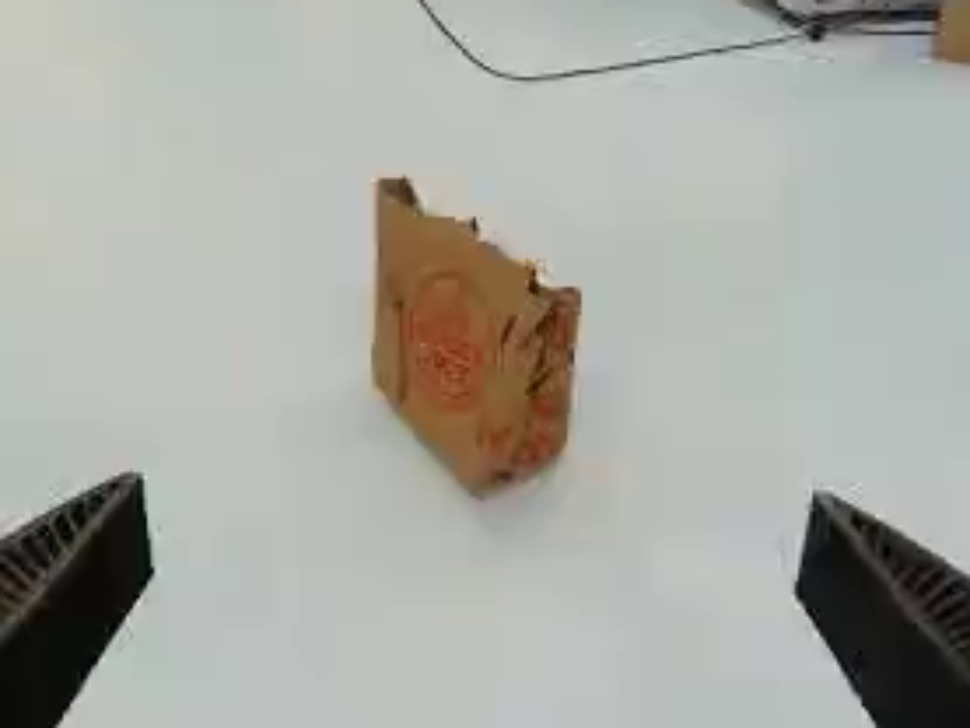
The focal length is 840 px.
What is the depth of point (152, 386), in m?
1.418
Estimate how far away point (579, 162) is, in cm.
200.0
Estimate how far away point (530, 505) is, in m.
1.243
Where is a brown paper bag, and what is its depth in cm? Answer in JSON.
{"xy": [470, 344], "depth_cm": 121.4}
